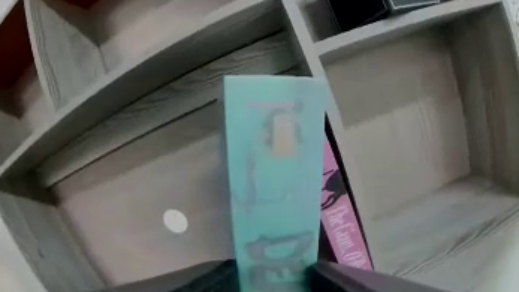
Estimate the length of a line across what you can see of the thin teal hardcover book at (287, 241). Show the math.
Actual size ≈ 3.7 cm
Edge pixels: (232, 241), (317, 241)
Size in pixels = 317 - 232 = 85 px
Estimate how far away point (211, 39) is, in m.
0.227
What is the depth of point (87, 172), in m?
0.371
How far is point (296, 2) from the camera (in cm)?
29.5
